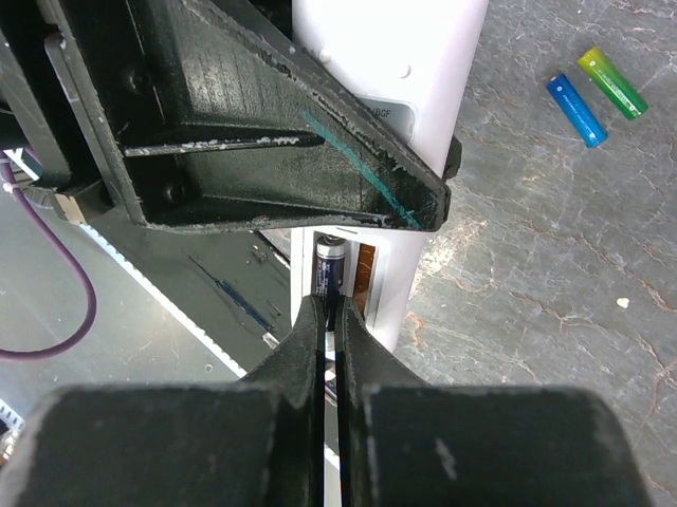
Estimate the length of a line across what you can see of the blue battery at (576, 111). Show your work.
True size ≈ 4.4 cm
Edges: (553, 77), (600, 144)
Size in pixels = √((600 - 553)² + (144 - 77)²) = 82 px
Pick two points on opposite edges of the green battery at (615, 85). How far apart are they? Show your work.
True size ≈ 4.2 cm
Edges: (585, 52), (640, 114)
Size in pixels = √((640 - 585)² + (114 - 52)²) = 83 px
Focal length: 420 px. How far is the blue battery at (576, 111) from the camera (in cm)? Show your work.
Distance = focal length · true size / size in pixels = 420 · 4.4 / 82 = 22.5 cm
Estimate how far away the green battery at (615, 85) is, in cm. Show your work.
Distance = focal length · true size / size in pixels = 420 · 4.2 / 83 = 21.3 cm
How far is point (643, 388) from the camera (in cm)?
27.2
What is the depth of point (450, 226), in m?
0.272
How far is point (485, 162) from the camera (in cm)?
25.1
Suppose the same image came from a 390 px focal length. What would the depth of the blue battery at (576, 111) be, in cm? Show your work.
Distance = focal length · true size / size in pixels = 390 · 4.4 / 82 = 20.9 cm
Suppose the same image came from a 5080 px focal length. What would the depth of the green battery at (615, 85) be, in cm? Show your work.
Distance = focal length · true size / size in pixels = 5080 · 4.2 / 83 = 257.1 cm
